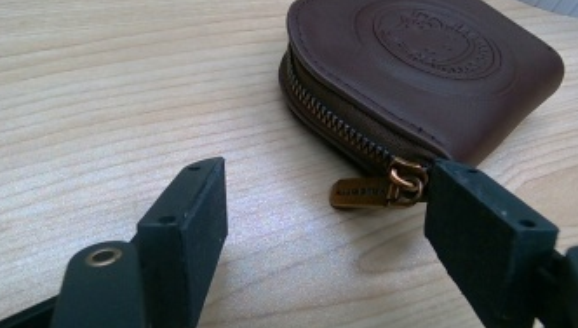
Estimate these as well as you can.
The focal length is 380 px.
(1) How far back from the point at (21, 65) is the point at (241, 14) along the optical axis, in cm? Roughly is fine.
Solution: 4 cm
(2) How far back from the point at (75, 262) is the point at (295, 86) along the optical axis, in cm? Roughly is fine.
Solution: 7 cm
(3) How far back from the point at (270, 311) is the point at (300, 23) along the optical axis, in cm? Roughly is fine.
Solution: 3 cm
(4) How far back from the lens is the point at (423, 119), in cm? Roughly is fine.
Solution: 12 cm
